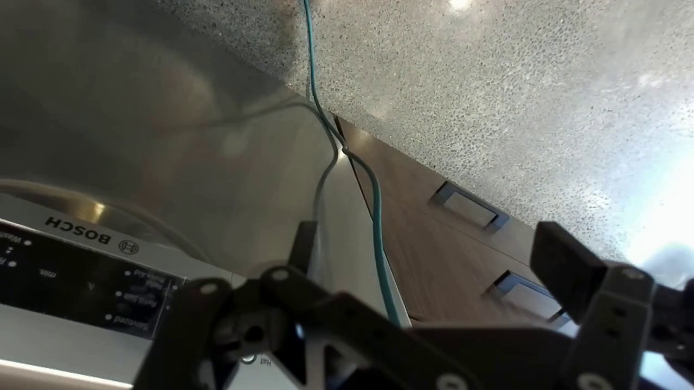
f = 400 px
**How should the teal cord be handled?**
Gently, without yanking or snagging it

**Report the point-to-point distance between the dark display seen at (81,281) and pixel (254,213). Tell me briefly.**
Approximately 7.6 inches.

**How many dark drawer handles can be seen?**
Two dark drawer handles can be seen.

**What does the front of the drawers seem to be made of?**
Wood or wood-look laminate

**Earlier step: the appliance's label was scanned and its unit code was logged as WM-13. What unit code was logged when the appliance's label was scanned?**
The logged unit code was WM-13.

